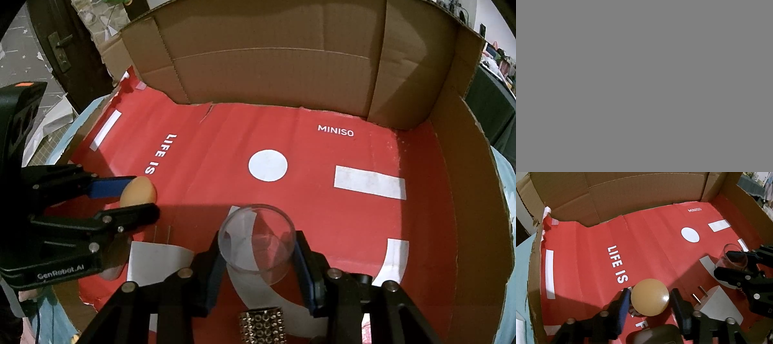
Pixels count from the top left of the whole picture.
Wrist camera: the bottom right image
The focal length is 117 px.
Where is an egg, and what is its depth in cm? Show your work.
Pixel: (650, 296)
Endpoints: (630, 297), (669, 297)
Size in pixels = 669 - 630 = 39 px
Real size ≈ 3.8 cm
Distance from the camera = focal length · real size / size in pixels = 117 · 3.8 / 39 = 11.4 cm
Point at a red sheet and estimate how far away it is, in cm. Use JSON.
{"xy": [651, 239], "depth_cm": 16.2}
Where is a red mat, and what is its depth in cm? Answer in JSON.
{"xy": [590, 254], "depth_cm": 14.1}
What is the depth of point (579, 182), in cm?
10.0
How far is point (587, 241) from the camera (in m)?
0.151
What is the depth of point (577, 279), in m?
0.110
